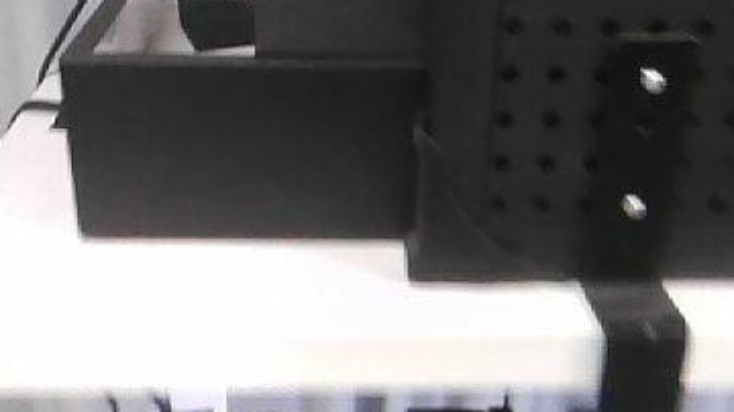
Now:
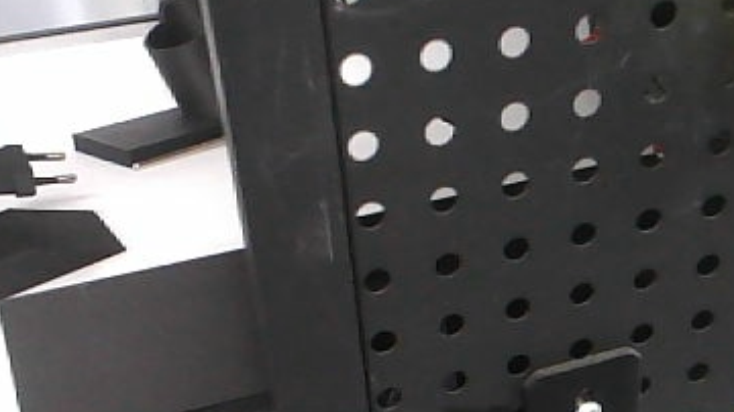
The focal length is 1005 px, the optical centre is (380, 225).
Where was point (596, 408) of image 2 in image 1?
[662, 80]
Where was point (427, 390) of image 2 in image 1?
[540, 32]
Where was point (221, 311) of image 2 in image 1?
out of view
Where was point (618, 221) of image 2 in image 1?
out of view
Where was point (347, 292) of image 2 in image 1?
out of view
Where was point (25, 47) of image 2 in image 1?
out of view
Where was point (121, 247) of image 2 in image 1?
hidden
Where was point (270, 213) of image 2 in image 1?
out of view
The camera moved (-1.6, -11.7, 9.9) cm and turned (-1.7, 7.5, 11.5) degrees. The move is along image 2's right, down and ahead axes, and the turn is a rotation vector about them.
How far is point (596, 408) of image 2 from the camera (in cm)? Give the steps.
Same point in image 1: (662, 80)
Lens distortion: small
With the camera's turn undone = (662, 80) rotated by (1.7, -7.5, -11.5) degrees = (490, 14)
Parallax in y = 14 - 408 = -394 px
Pixels from centre = 14 - 225 = -211 px
Depth = (focal length × move down - pixels from centre × move ahead) / parallax = (1005 × (-11.7) - (-211) × 9.9) / (-394) = (-11758.5 - (-2088.9)) / (-394) = -9669.6 / (-394) = 24.5 cm
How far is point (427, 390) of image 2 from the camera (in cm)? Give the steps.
Same point in image 1: (540, 32)
Lens distortion: small
With the camera's turn undone = (540, 32) rotated by (1.7, -7.5, -11.5) degrees = (364, -12)
Parallax in y = -12 - 390 = -402 px
Pixels from centre = -12 - 225 = -237 px
Depth = (focal length × move down - pixels from centre × move ahead) / parallax = (1005 × (-11.7) - (-237) × 9.9) / (-402) = (-11758.5 - (-2346.3)) / (-402) = -9412.2 / (-402) = 23.4 cm
